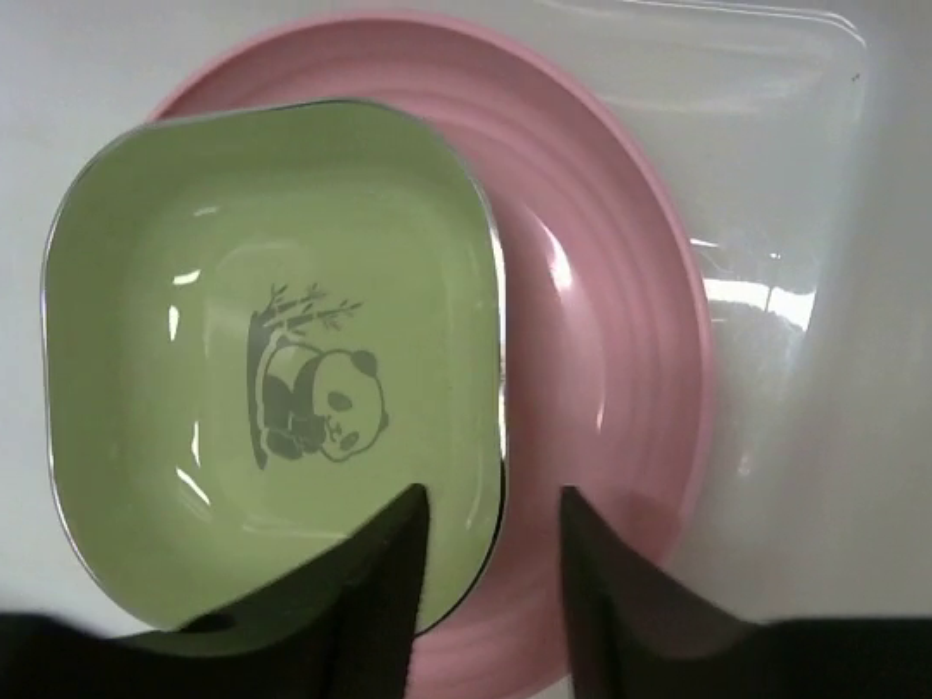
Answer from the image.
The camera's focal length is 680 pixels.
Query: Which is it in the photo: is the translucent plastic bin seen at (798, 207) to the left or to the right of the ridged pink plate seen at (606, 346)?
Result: Right
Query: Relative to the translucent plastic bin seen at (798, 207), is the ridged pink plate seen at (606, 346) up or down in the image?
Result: Down
